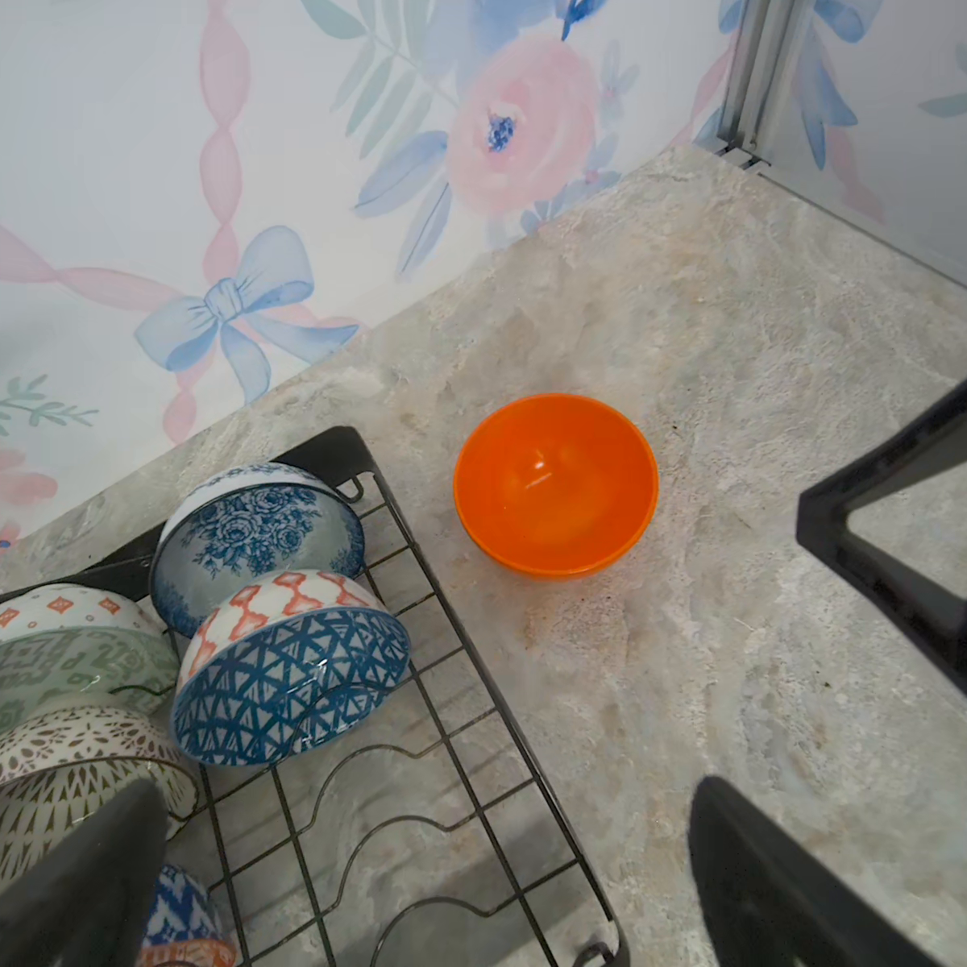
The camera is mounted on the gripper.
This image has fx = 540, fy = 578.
Question: If this image were displayed mirrored, would the part of the blue floral bowl at (256, 528) show up on the right or left half?
Answer: right

Question: Which way should a virtual pan shift the view, right or left, so that the blue floral bowl at (256, 528) drifts toward the centre?
Answer: left

